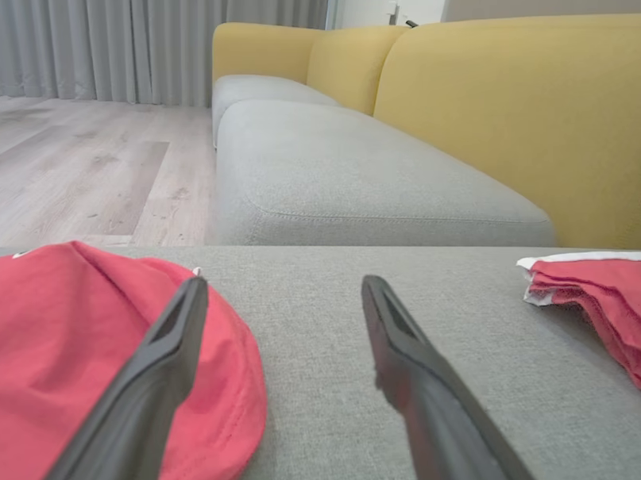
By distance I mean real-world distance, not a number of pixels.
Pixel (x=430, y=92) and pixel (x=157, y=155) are 4.3 feet apart.
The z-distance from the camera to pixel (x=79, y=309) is 0.5 feet.
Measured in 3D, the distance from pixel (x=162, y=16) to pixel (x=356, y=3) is 5.0 feet.
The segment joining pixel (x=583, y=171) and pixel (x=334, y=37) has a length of 5.6 feet.
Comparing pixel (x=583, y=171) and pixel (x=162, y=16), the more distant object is pixel (x=162, y=16).
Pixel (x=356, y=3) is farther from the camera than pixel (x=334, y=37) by 1.9 feet.
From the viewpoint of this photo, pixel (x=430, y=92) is 4.0 feet away.
